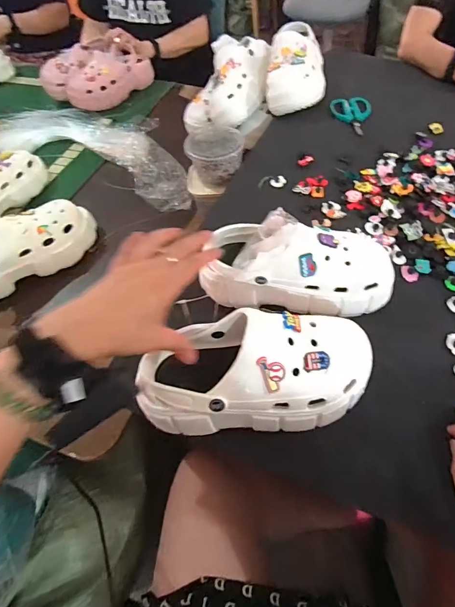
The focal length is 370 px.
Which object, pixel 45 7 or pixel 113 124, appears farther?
pixel 45 7

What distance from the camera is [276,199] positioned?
0.615 m

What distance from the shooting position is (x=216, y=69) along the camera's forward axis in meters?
0.786

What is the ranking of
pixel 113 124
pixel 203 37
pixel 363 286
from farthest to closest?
pixel 203 37 → pixel 113 124 → pixel 363 286

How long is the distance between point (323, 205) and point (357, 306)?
0.708 ft

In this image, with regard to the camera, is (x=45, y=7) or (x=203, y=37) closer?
(x=203, y=37)

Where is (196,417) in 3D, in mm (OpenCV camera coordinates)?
(-27, 108, 395)

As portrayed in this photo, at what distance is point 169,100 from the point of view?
1.049m

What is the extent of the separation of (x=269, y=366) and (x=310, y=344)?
50 millimetres

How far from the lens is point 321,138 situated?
2.292 feet

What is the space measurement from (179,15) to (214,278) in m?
1.174

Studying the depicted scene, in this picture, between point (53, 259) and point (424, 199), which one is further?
point (53, 259)

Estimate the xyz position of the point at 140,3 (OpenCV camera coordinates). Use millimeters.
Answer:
(-284, -1006, 1170)

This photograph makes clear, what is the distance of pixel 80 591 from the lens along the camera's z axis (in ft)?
1.991

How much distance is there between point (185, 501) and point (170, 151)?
0.755 m

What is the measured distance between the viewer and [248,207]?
1.999 ft

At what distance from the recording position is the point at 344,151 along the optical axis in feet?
2.178

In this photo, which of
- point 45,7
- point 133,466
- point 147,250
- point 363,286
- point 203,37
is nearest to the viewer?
point 147,250

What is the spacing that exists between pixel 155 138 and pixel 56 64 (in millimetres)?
374

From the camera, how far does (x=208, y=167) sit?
71.3cm

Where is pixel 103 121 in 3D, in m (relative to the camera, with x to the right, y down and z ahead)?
(-0.321, -0.489, 0.975)

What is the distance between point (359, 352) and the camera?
0.401 m

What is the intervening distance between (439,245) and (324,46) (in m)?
2.391
